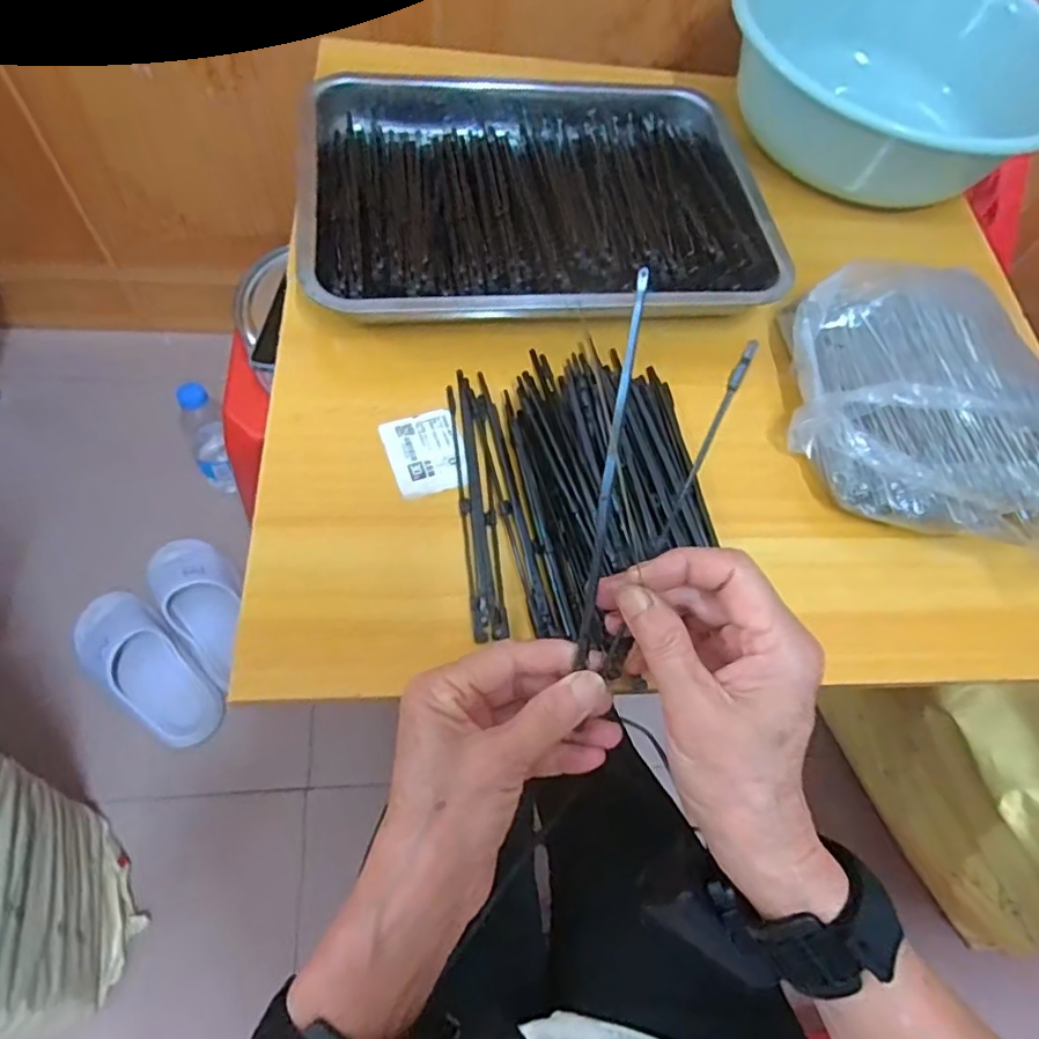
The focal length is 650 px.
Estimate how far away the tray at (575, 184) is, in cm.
51.1
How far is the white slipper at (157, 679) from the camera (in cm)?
80.6
